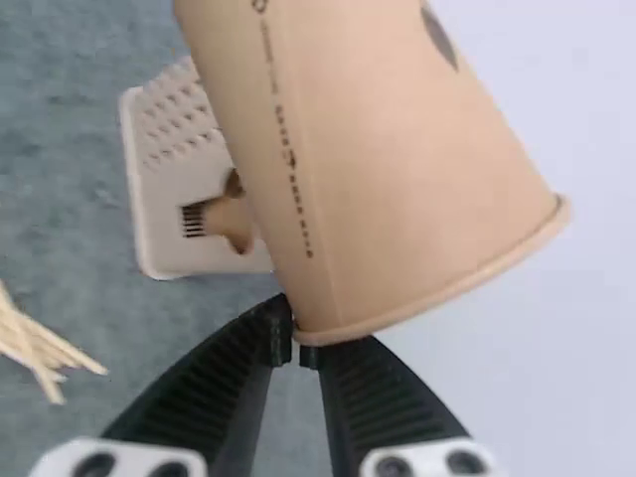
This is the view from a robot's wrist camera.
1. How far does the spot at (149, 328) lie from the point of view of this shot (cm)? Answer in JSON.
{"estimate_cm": 35.6}
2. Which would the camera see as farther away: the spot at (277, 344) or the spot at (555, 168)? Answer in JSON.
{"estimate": "spot at (555, 168)"}
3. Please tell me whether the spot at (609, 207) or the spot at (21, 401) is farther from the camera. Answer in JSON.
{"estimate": "spot at (609, 207)"}
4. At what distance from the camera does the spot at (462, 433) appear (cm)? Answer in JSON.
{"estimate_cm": 8.2}
